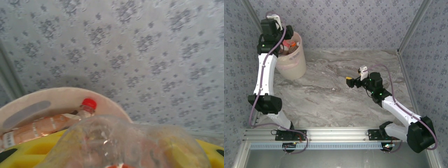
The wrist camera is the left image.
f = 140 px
* **camera proximity the point at 162,62 vs the point at 148,5:** the point at 148,5
* **the point at 176,9 camera depth:** 27.6 cm
* **the point at 148,5 / the point at 211,93 distance:** 35.5 cm
* **d(the point at 178,27, the point at 133,59):** 12.6 cm
